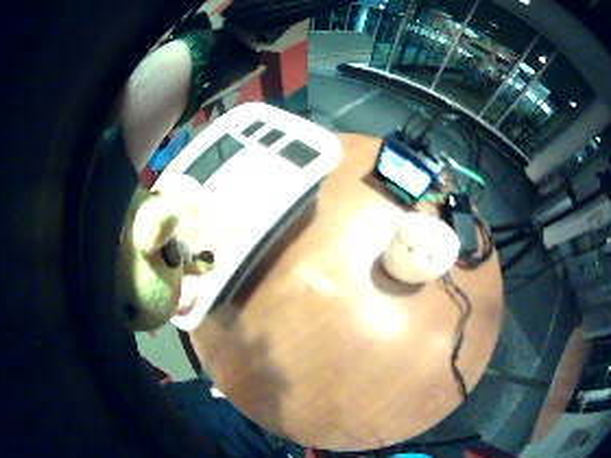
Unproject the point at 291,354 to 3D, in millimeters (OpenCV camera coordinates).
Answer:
(-40, 207, 258)

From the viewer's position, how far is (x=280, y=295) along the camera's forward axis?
0.303 metres

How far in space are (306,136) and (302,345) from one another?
1.149 feet

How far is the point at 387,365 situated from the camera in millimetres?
222

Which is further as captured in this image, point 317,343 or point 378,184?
point 378,184

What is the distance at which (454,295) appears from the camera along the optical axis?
24.5 centimetres

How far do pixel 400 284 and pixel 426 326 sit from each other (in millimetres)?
97

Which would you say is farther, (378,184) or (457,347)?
(378,184)

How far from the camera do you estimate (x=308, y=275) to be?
1.019ft

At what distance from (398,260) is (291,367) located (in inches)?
9.92

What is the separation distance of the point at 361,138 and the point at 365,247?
317 mm

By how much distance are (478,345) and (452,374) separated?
3.40 inches

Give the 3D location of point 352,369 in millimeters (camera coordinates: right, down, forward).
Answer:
(58, 235, 230)

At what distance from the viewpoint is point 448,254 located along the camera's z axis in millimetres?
173

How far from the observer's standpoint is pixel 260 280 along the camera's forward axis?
0.319 meters

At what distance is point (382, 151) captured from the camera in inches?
12.09

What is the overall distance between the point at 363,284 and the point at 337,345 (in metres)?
0.117

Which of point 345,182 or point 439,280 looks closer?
point 439,280

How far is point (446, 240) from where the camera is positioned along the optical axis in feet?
0.578

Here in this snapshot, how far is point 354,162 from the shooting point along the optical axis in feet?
1.328

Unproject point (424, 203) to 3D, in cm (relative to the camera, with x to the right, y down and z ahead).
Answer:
(26.3, -5.9, 33.6)
